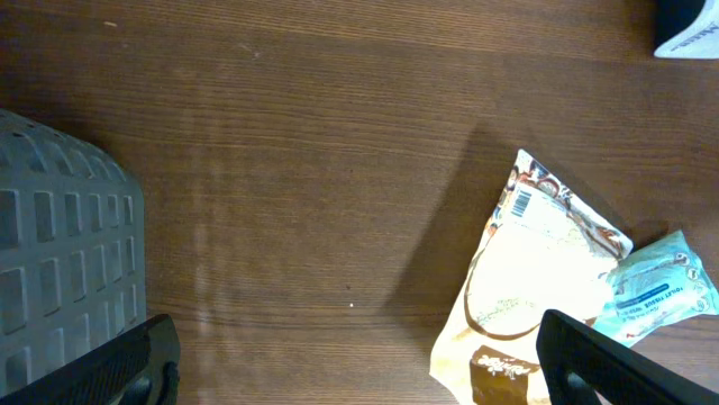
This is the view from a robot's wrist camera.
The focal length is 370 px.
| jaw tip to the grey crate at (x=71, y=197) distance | 211 millimetres. |
